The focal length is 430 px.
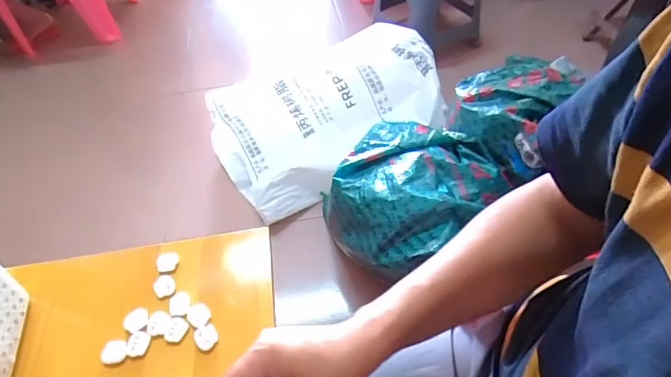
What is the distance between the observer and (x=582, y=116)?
31.8 centimetres

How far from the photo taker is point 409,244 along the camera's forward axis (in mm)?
753

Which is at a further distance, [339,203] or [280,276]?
[280,276]

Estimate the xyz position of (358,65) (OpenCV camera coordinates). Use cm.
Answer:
(6.3, -33.8, 115.8)

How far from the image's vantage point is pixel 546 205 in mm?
377

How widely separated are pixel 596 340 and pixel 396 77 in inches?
38.34

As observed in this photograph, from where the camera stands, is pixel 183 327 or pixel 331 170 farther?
pixel 331 170

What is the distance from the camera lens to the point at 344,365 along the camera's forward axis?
1.090 ft

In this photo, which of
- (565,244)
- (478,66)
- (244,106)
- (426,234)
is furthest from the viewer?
(478,66)

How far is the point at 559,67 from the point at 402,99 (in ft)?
1.320

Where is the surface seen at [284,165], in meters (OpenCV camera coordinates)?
(-0.137, -0.063, 1.151)

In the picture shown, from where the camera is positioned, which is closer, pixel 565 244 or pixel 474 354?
pixel 565 244

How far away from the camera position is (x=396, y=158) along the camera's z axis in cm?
84.5

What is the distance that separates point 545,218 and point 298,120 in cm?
88.6

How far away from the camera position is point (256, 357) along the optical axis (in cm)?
32.9

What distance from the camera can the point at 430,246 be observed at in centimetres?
73.8

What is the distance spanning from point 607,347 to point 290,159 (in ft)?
3.090

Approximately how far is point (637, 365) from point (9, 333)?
1.620 feet

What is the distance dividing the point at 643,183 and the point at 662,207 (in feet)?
0.058

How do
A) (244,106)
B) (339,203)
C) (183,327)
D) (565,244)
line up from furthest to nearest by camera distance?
(244,106) → (339,203) → (183,327) → (565,244)

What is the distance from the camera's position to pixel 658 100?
0.240 metres

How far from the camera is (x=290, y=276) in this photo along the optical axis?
3.448ft

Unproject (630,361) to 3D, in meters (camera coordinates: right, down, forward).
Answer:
(0.172, 0.100, 0.258)
